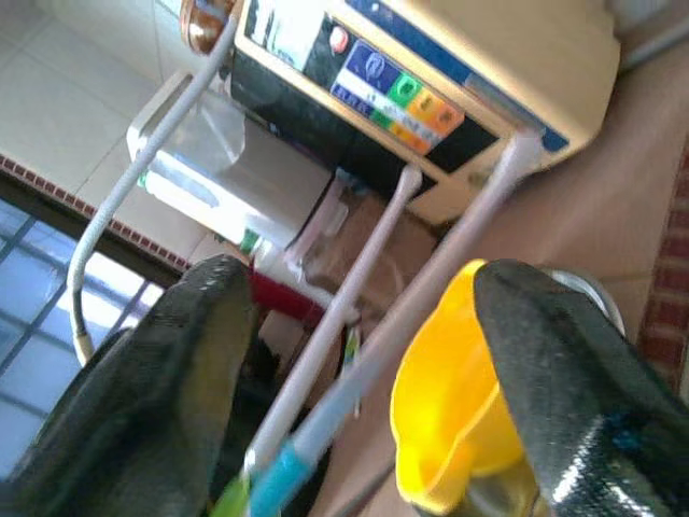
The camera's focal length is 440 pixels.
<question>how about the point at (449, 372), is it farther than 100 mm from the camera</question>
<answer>yes</answer>
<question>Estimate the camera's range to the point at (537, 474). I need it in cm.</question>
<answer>7</answer>
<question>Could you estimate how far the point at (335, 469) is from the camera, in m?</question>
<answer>0.44</answer>
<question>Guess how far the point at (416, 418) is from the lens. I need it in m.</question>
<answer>0.27</answer>
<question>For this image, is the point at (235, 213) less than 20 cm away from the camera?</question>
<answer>no</answer>
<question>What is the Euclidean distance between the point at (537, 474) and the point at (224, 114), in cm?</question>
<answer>48</answer>
